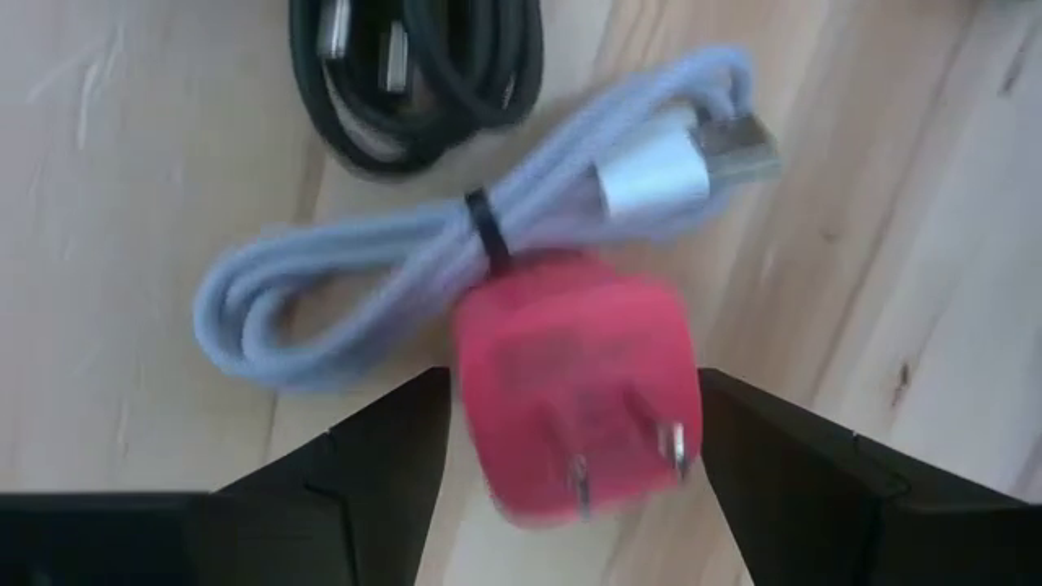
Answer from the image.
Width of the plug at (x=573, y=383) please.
~3.3 cm
